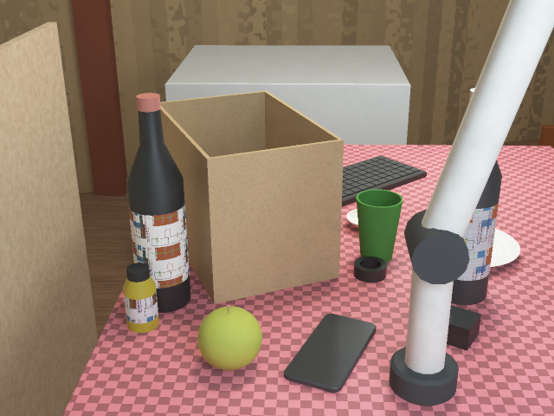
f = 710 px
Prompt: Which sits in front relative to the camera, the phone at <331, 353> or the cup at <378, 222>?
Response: the phone

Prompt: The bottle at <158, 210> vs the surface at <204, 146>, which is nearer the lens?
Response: the bottle at <158, 210>

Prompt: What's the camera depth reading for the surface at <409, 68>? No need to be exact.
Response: 366 cm

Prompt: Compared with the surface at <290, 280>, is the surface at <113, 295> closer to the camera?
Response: no

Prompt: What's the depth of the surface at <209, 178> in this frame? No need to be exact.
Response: 93 cm

